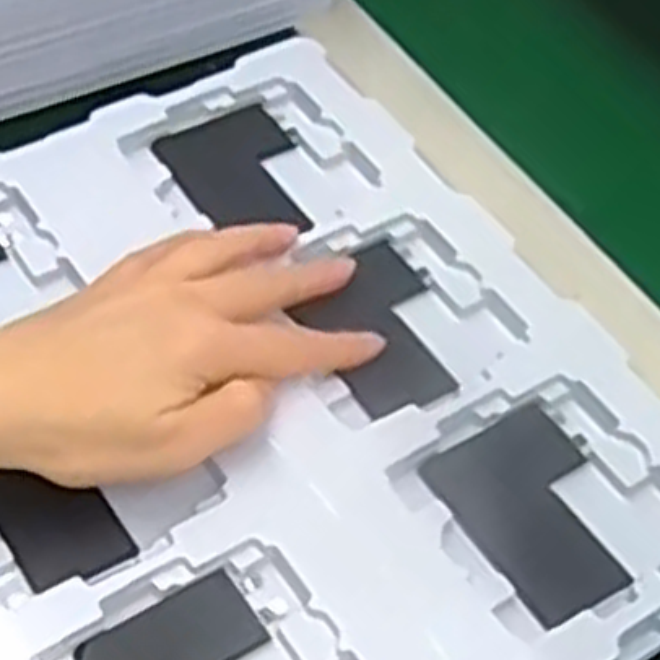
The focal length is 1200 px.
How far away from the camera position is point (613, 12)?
1.376m

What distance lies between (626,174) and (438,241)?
3.275ft

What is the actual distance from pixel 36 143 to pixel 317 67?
13.4 centimetres

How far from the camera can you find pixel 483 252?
1.632ft

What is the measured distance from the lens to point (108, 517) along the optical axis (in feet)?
1.331

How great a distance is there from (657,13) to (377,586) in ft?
3.631

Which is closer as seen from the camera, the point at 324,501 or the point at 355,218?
the point at 324,501

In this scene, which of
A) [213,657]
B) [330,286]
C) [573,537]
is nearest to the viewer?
[213,657]

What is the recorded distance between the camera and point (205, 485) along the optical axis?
0.414 metres

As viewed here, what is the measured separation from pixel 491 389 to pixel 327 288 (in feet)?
0.251

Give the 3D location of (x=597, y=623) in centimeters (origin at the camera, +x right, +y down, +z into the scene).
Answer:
(8.9, 9.8, 39.4)

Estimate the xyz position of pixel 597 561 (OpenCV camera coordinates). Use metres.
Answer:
(0.095, 0.082, 0.420)

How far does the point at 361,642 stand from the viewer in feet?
1.259

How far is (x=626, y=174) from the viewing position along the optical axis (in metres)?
1.445

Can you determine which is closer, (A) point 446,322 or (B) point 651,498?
(B) point 651,498

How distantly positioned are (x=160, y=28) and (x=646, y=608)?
0.352 metres

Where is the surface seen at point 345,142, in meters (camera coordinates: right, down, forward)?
(0.007, -0.082, 0.537)

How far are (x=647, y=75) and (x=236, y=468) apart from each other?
110.4cm

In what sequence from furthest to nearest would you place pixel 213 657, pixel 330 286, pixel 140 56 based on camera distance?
1. pixel 140 56
2. pixel 330 286
3. pixel 213 657

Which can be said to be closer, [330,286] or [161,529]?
[161,529]

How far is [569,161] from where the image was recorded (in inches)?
58.05

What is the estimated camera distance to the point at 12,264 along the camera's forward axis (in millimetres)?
484

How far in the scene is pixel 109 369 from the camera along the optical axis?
1.295ft
